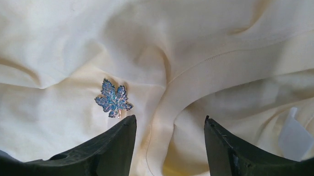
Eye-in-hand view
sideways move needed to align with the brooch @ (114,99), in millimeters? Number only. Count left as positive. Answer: +55
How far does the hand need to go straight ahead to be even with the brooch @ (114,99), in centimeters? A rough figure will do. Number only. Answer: 4
